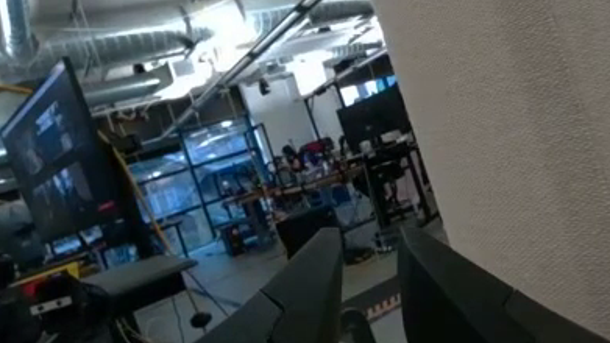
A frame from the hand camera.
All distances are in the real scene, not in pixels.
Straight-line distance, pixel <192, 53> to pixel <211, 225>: 176 centimeters.
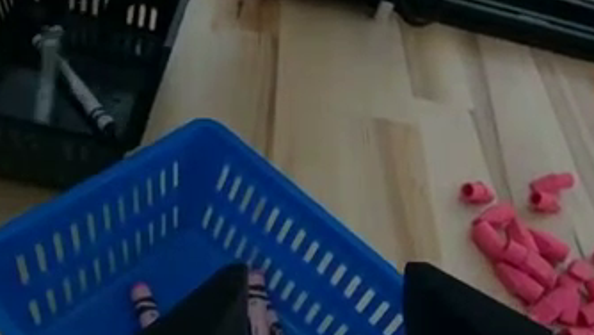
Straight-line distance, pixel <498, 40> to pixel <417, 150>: 18 centimeters.
